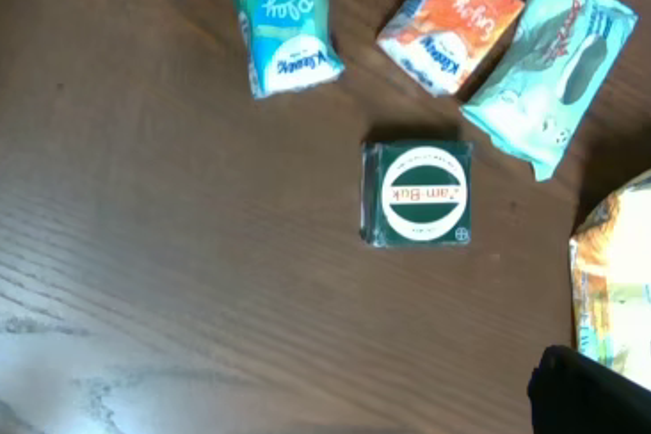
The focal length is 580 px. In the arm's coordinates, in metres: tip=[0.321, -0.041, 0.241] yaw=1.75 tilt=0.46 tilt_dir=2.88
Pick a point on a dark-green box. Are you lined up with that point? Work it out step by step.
Dark-green box: at (415, 169)
Where the gripper would land: (158, 216)
Error right in the image ~ 0.147 m
Error up in the image ~ 0.028 m
Image right, in the arm's axes = (cos(yaw), sin(yaw)) = (cos(1.75), sin(1.75)) = (-0.178, 0.984)
Image up, in the arm's axes = (-sin(yaw), cos(yaw)) = (-0.984, -0.178)
Move = error right * image right + error up * image up = 0.147 * (-0.178, 0.984) + 0.028 * (-0.984, -0.178) = (-0.054, 0.140) m
Goal = tip + move = (0.321, -0.041) + (-0.054, 0.140) = (0.267, 0.099) m
Distance to move = sqrt((-0.054)**2 + 0.140**2) = 0.150 m
Lined up (within 0.02 m)? 0.150 >= 0.02, so no
